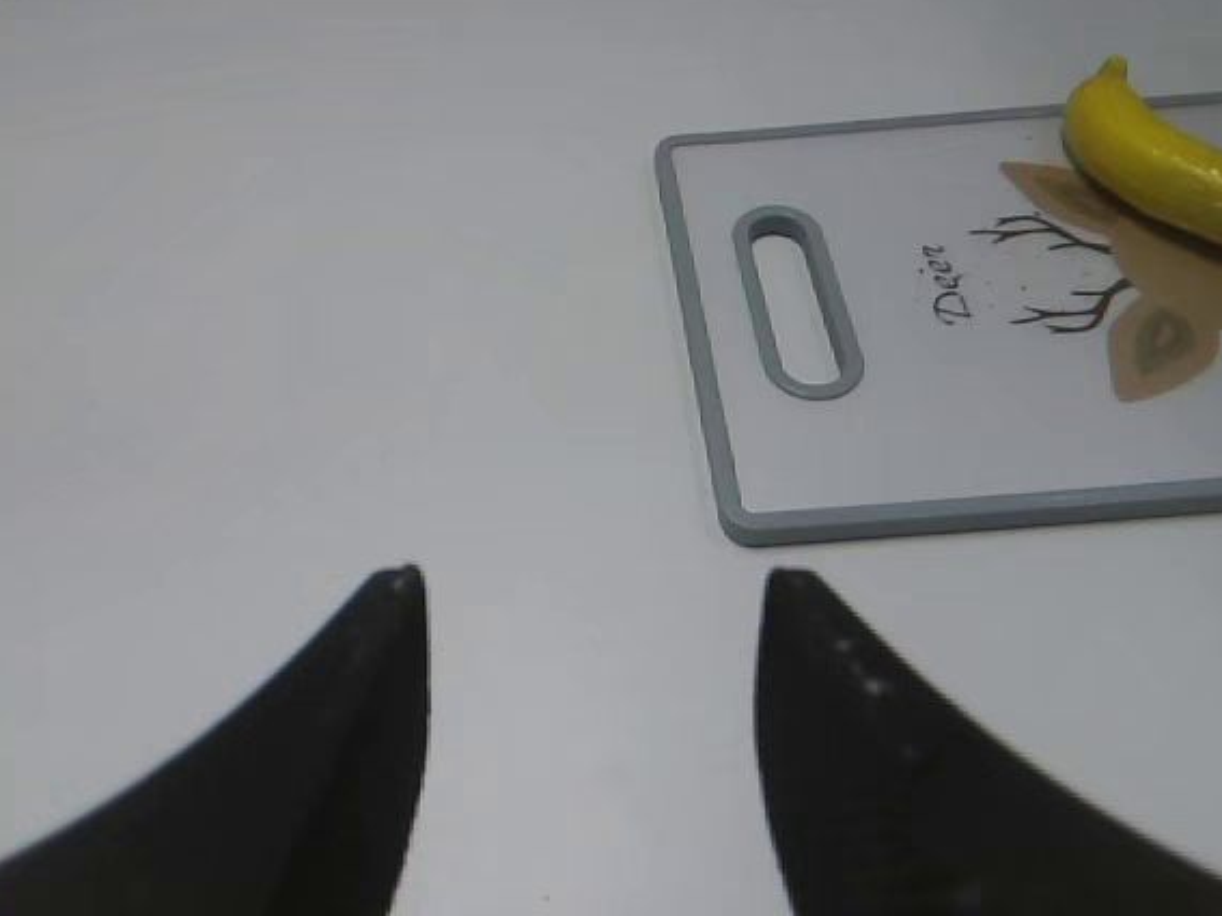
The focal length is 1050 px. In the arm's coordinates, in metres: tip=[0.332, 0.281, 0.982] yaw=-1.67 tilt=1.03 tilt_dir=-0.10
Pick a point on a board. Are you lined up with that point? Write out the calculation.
Board: at (740, 380)
Where the gripper would land, going straight down: below the picture
Gap right in the picture ≈ 0.064 m
Gap up in the picture ≈ 0.208 m
Picture right, in the arm's axes = (cos(yaw), sin(yaw)) = (cos(-1.67), sin(-1.67)) = (-0.099, -0.995)
Picture up, in the arm's axes = (-sin(yaw), cos(yaw)) = (0.995, -0.099)
Move = gap right · picture right + gap up · picture up = 0.064 · (-0.099, -0.995) + 0.208 · (0.995, -0.099) = (0.201, -0.084) m
Target = tip + move = (0.332, 0.281) + (0.201, -0.084) = (0.533, 0.197) m
Distance to move = √(0.201² + (-0.084)²) = 0.218 m
Lined up (within 0.02 m)? 0.218 ≥ 0.02, so no
